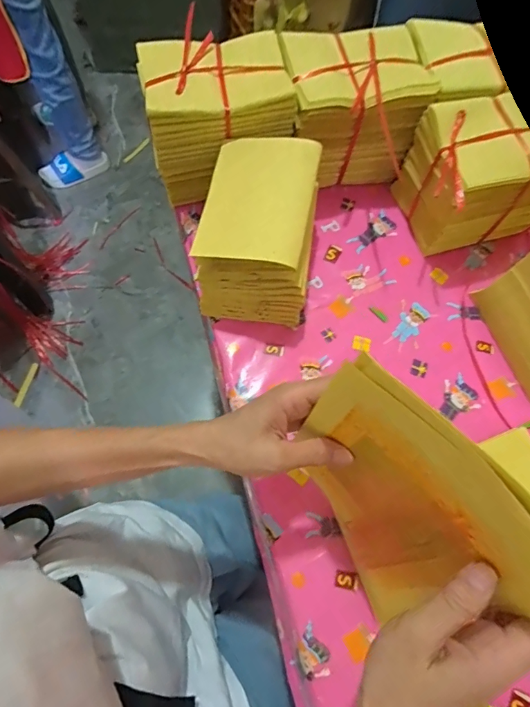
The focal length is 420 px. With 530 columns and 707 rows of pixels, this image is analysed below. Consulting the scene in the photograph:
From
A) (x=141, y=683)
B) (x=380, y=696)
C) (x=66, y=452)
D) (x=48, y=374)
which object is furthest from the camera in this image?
(x=48, y=374)

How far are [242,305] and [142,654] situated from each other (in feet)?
1.198

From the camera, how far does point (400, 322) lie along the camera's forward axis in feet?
1.688

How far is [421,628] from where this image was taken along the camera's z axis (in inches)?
9.38

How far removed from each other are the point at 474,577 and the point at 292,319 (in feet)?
1.032

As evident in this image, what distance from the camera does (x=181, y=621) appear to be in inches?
19.27

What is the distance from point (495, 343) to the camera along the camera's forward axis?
0.507 metres

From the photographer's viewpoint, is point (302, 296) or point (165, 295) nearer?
point (302, 296)

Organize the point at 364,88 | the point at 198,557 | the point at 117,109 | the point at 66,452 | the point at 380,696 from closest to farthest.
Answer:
the point at 380,696
the point at 66,452
the point at 364,88
the point at 198,557
the point at 117,109

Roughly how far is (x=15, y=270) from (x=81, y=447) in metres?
0.928

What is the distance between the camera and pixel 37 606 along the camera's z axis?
265 mm

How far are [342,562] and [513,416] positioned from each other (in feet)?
0.830

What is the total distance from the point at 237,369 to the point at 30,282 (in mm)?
901

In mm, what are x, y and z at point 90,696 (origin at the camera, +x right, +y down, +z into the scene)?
(-110, 217, 263)

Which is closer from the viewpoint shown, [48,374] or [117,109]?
[48,374]

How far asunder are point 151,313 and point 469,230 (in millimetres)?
1011

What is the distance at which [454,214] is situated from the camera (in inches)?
18.63

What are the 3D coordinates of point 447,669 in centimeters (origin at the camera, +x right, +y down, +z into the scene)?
(10.0, 17.4, 23.0)

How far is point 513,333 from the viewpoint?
494 mm

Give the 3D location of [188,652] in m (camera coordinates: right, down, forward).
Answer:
(-0.091, 0.354, 0.494)

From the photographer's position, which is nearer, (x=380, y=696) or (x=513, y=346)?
(x=380, y=696)

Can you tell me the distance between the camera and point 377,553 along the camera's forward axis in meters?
0.351

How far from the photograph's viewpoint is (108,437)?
32.7 centimetres
